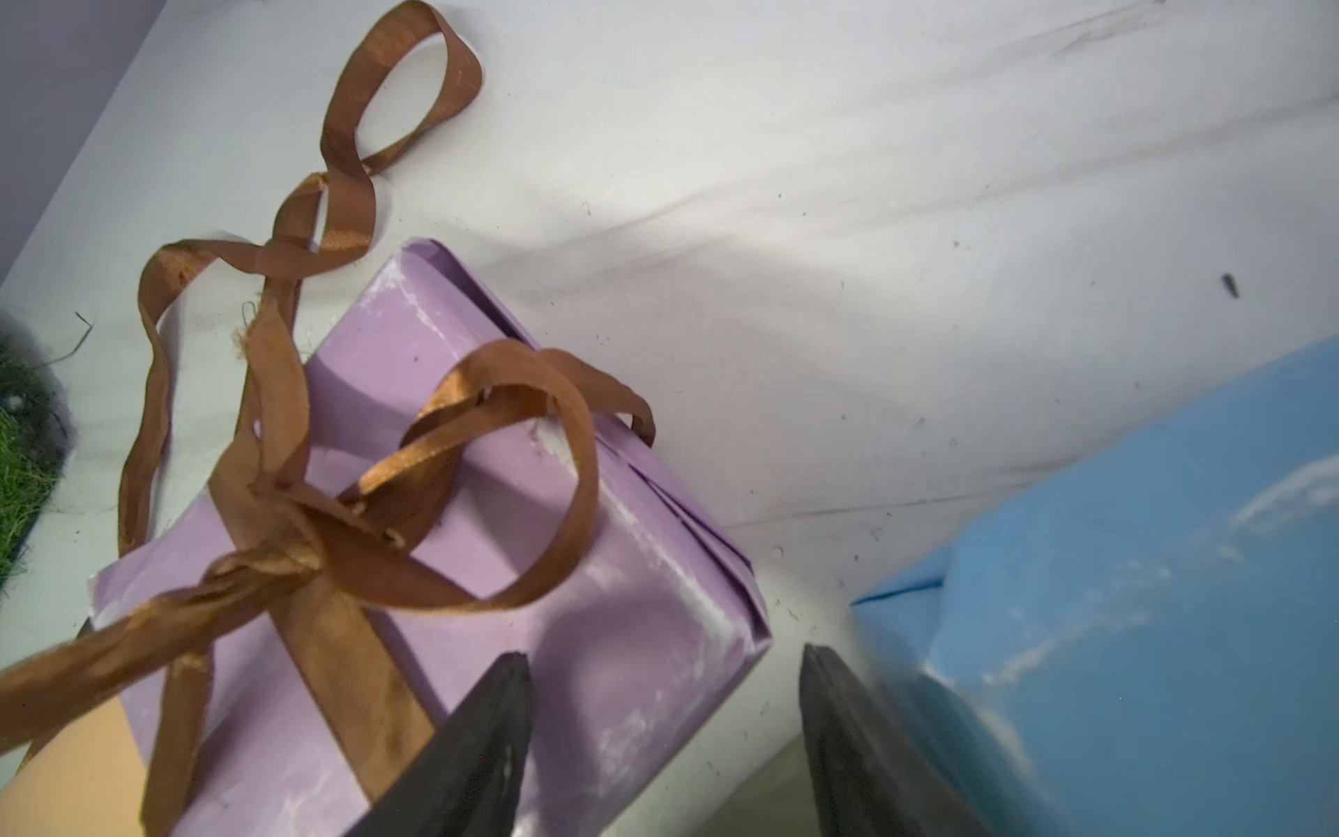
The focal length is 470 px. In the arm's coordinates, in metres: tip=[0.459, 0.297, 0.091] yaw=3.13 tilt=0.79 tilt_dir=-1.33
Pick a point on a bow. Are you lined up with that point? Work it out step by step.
Bow: at (506, 406)
Spot straight below the gripper: (664, 677)
Error right in the image ≈ -0.032 m
Error up in the image ≈ 0.051 m
Image right, in the arm's axes = (cos(yaw), sin(yaw)) = (cos(3.13), sin(3.13)) = (-1.000, 0.012)
Image up, in the arm's axes = (-sin(yaw), cos(yaw)) = (-0.012, -1.000)
Move = error right * image right + error up * image up = -0.032 * (-1.000, 0.012) + 0.051 * (-0.012, -1.000) = (0.031, -0.051) m
Target = tip + move = (0.459, 0.297) + (0.031, -0.051) = (0.490, 0.246) m
Distance to move = sqrt(0.031^2 + (-0.051)^2) = 0.060 m
Lined up (within 0.02 m)? 0.060 >= 0.02, so no
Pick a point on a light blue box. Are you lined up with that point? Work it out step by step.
Light blue box: at (1123, 616)
Spot straight below the gripper: (664, 677)
Error right in the image ≈ 0.077 m
Error up in the image ≈ 0.014 m
Image right, in the arm's axes = (cos(yaw), sin(yaw)) = (cos(3.13), sin(3.13)) = (-1.000, 0.012)
Image up, in the arm's axes = (-sin(yaw), cos(yaw)) = (-0.012, -1.000)
Move = error right * image right + error up * image up = 0.077 * (-1.000, 0.012) + 0.014 * (-0.012, -1.000) = (-0.077, -0.013) m
Target = tip + move = (0.459, 0.297) + (-0.077, -0.013) = (0.382, 0.284) m
Distance to move = sqrt((-0.077)^2 + (-0.013)^2) = 0.078 m
Lined up (within 0.02 m)? 0.078 >= 0.02, so no
